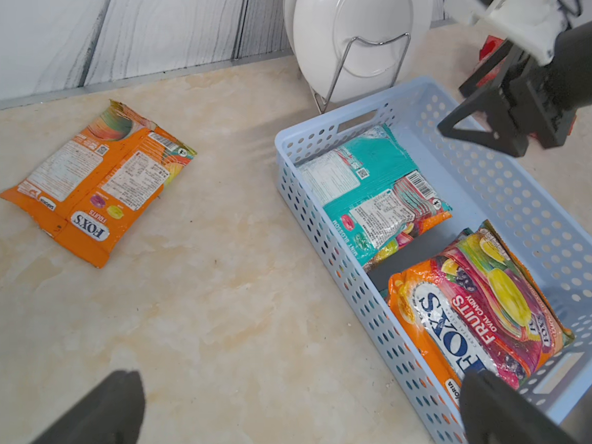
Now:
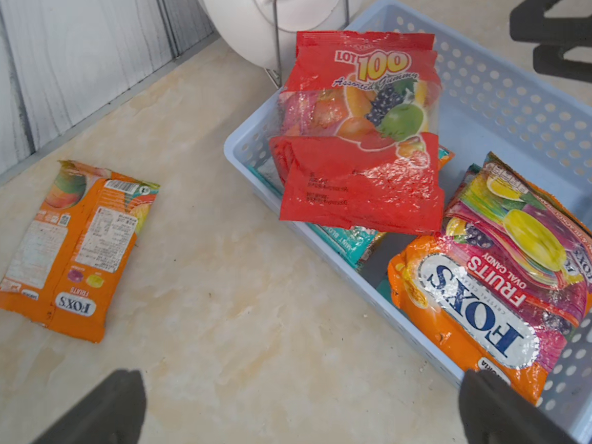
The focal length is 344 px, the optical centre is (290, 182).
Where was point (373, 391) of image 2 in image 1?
[342, 392]
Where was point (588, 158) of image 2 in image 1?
[555, 254]
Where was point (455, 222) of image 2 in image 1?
[450, 263]
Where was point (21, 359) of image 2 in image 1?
[16, 259]
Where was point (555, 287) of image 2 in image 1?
[519, 337]
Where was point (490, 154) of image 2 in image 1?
[486, 222]
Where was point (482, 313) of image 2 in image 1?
[457, 341]
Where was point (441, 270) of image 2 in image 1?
[431, 297]
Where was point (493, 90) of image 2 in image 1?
[494, 177]
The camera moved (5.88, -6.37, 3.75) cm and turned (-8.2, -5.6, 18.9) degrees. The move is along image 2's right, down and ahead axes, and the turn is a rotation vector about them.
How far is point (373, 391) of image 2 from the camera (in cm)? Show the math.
Match in image 1: (342, 392)
Lens distortion: small, but non-square pixels can throw off triangulation
Depth by eye ≈ 30.4 cm
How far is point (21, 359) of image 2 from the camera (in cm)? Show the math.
Match in image 1: (16, 259)
Lens distortion: small, but non-square pixels can throw off triangulation
Depth by eye ≈ 34.0 cm
